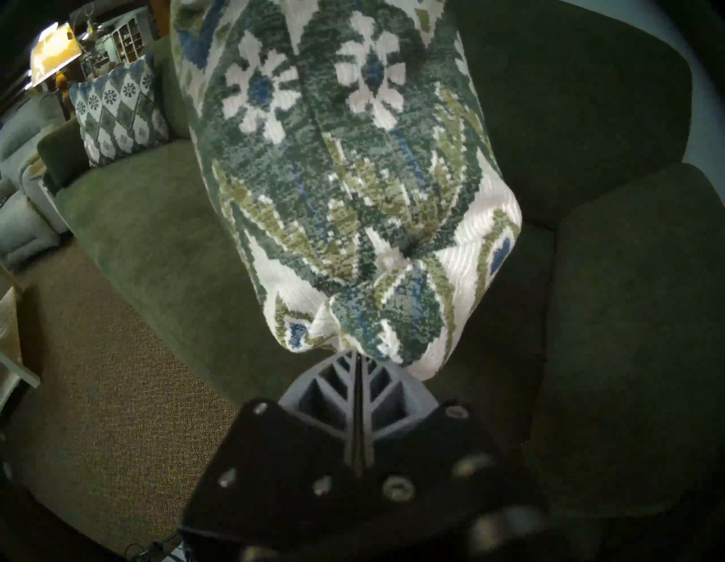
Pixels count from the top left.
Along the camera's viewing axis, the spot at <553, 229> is 51.9 centimetres out.
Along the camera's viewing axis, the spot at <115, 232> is 62.8 centimetres out.
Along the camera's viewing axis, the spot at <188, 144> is 94.5 centimetres out.
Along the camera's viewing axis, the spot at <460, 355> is 35.5 centimetres out.
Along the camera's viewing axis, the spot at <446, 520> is 4.4 centimetres out.
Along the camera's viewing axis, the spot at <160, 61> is 85.0 centimetres out.
